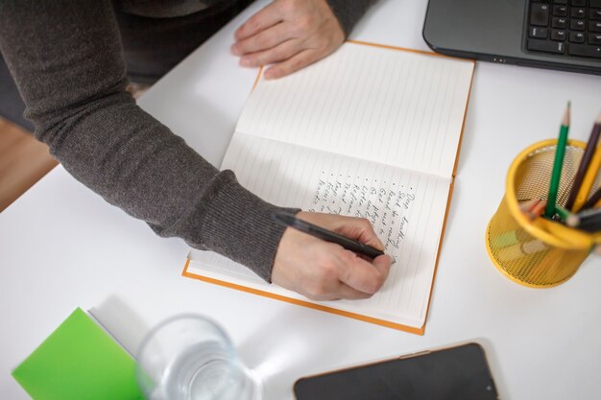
- Estimate the open notebook at <356, 163>'s real width, not how big it looks in the image. A rough figure will do.
- 22 centimeters
- Is it the black pen at <325, 235> or the open notebook at <356, 163> that's closer to the camera?
- The black pen
- how far apart the green pencil at <558, 165> and the open notebook at <356, 163>
A rough figure will do.
- 20 centimeters
- The green pencil at <558, 165> — depth? A rough figure will do.
- 53 centimeters
